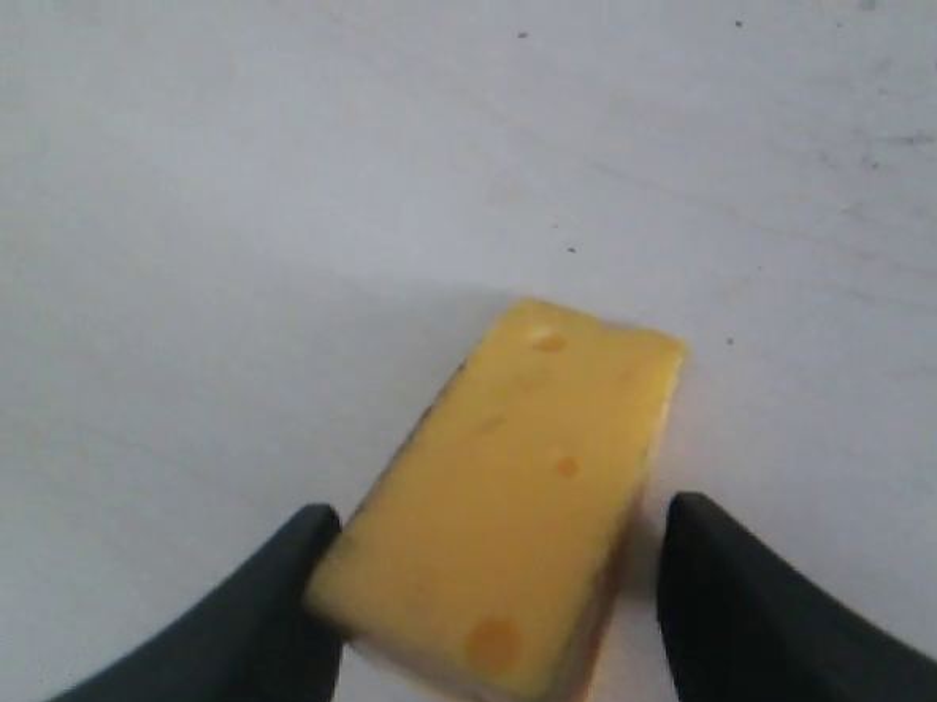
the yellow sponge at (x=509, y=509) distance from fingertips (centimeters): 2.1
